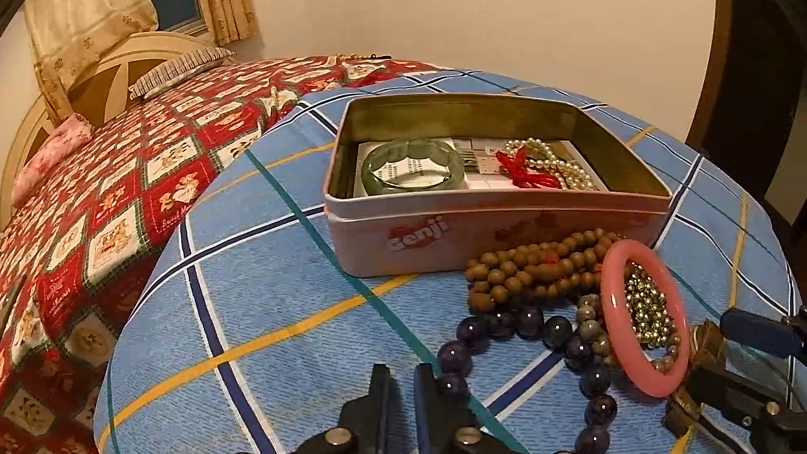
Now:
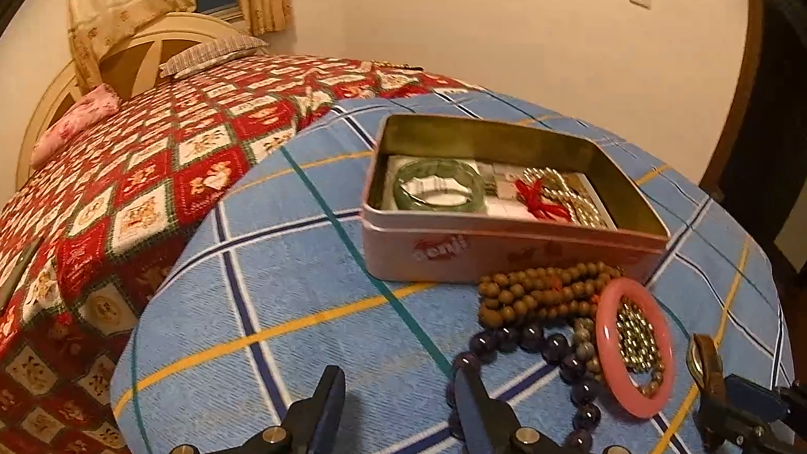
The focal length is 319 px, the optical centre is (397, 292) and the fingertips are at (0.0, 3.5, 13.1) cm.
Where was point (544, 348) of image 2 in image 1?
[545, 335]
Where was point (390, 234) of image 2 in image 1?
[359, 224]
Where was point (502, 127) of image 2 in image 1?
[474, 99]
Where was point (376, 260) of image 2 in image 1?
[349, 255]
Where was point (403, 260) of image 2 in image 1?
[378, 252]
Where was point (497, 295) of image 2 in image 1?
[486, 276]
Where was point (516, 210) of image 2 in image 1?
[500, 184]
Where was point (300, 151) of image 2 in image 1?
[266, 151]
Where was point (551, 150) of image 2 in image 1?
[532, 120]
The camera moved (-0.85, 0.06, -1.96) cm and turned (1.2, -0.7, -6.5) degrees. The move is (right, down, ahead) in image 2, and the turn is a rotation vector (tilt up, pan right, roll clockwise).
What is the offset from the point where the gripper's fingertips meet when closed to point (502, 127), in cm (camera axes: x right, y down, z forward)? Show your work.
Match in image 1: (474, 99)
Lens distortion: too large to triangulate
Estimated depth ≈ 24.2 cm
Right of the camera ≈ 9.2 cm
Down from the camera ≈ -14.5 cm
Offset = (right, down, depth) - fingertips = (9.2, -14.5, 24.2) - (0.0, 3.5, 13.1) = (9.2, -18.0, 11.1) cm
Between the fingers? no
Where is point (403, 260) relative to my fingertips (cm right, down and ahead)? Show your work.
Match in image 1: (378, 252)
Lens distortion: small
With the camera's turn undone = (378, 252) rotated by (-1.2, 0.7, 6.5) degrees = (386, 257)
Shift in x = 386 - 403 = -17 px
Pixels from centre = 386 - 397 = -11 px
Depth = (focal length × move right - pixels from centre × move ahead) / shift = (319 × (-0.85) - (-11) × (-1.96)) / (-17) = (-271.15 - 21.56) / (-17) = -292.71 / (-17) = 17.2 cm
Right of the camera = (x - centre x) × depth / focal length = (403 - 397) × 17.2 / 319 = 0.3 cm
Down from the camera = (y - centre y) × depth / focal length = (260 - 292) × 17.2 / 319 = -1.7 cm
Offset = (right, down, depth) - fingertips = (0.3, -1.7, 17.2) - (0.0, 3.5, 13.1) = (0.3, -5.2, 4.1) cm
Between the fingers? no
